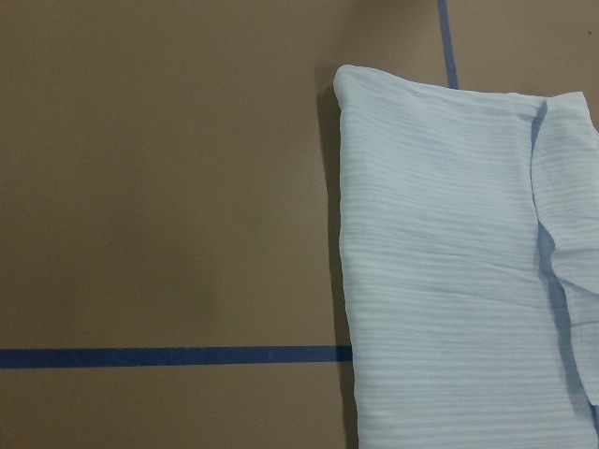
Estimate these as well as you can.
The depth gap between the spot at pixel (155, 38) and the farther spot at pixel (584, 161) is 7.3 cm.
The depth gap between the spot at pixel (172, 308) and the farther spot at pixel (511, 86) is 14.2 cm.
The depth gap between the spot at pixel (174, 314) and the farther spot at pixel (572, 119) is 12.7 cm.
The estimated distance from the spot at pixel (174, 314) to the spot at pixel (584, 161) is 36.3 cm.
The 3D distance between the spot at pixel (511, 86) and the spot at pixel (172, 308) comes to 35.2 cm.
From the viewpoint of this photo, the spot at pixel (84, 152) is 26.9 cm away.
